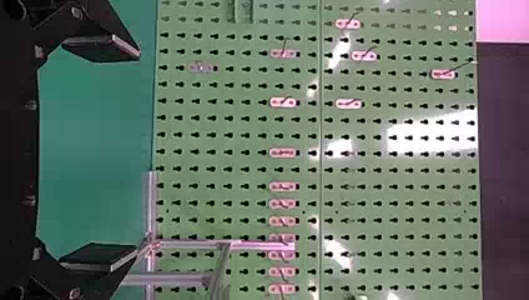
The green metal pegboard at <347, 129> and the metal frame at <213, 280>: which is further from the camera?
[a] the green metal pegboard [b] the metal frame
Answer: [a] the green metal pegboard
